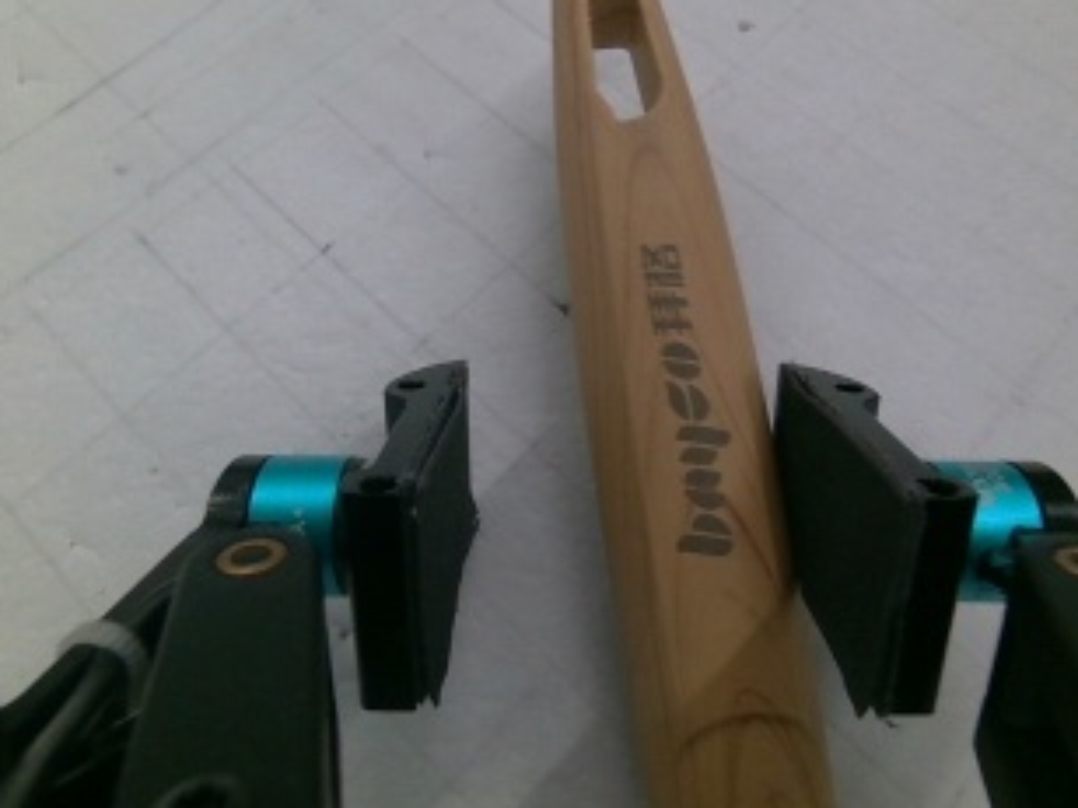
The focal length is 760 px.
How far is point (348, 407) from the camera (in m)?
0.116
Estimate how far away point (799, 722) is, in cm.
8.4
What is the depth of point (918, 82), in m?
0.140
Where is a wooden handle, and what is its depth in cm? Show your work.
Pixel: (666, 348)
Opposite edges: (585, 408), (758, 378)
Size in pixels = sqrt((758 - 585)^2 + (408 - 378)^2) = 176 px
True size: about 2.2 cm
Depth = focal length * true size / size in pixels = 760 * 2.2 / 176 = 9.5 cm
